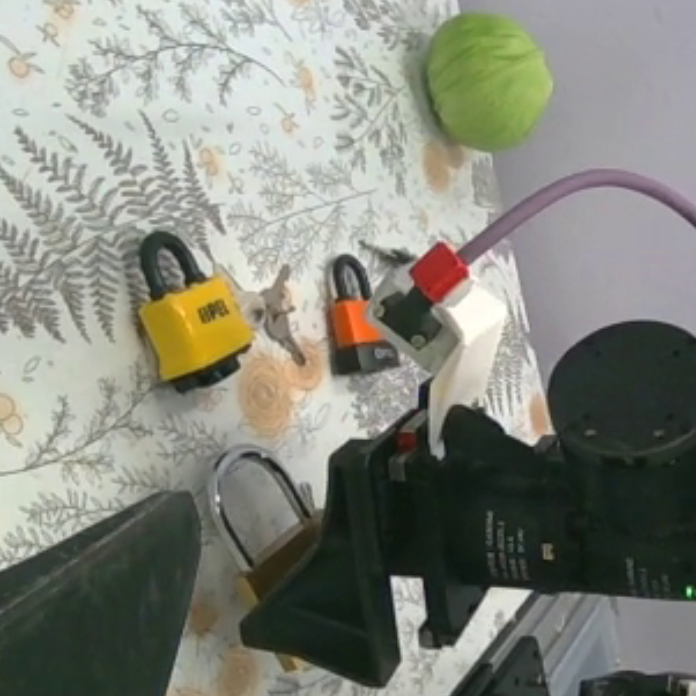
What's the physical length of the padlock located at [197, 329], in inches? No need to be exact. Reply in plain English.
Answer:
Roughly 3 in.
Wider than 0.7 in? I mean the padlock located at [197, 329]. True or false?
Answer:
True
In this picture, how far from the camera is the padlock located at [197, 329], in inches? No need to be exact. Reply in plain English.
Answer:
Roughly 16 in.
